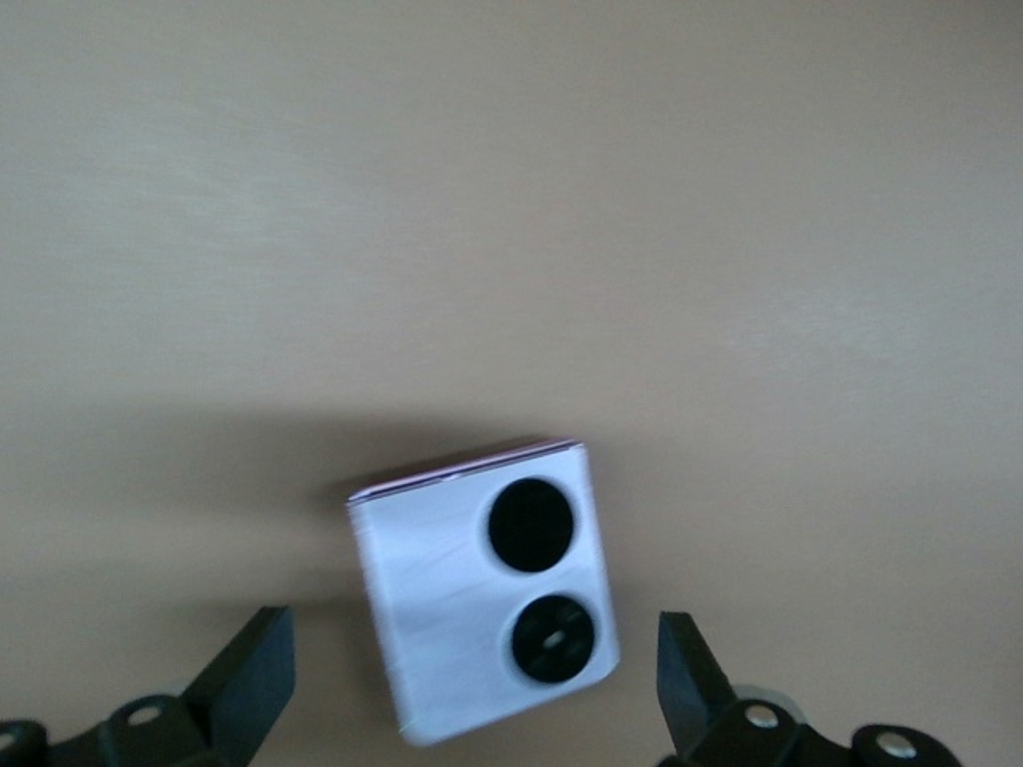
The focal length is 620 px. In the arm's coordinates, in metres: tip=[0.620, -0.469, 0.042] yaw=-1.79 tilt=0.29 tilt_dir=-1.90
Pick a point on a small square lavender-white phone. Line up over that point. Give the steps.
Small square lavender-white phone: pixel (481, 608)
Going straight down, the gripper lands at: (472, 613)
Gap right in the picture ≈ 0.003 m
Gap up in the picture ≈ 0.002 m
Picture right, in the arm's axes = (cos(yaw), sin(yaw)) = (cos(-1.79), sin(-1.79)) = (-0.217, -0.976)
Picture up, in the arm's axes = (-sin(yaw), cos(yaw)) = (0.976, -0.217)
Move = gap right * picture right + gap up * picture up = 0.003 * (-0.217, -0.976) + 0.002 * (0.976, -0.217) = (0.001, -0.003) m
Target = tip + move = (0.620, -0.469) + (0.001, -0.003) = (0.621, -0.472) m
Length of the move = sqrt(0.001^2 + (-0.003)^2) = 0.003 m
Lined up before moving (within 0.02 m)? 0.003 < 0.02, so yes
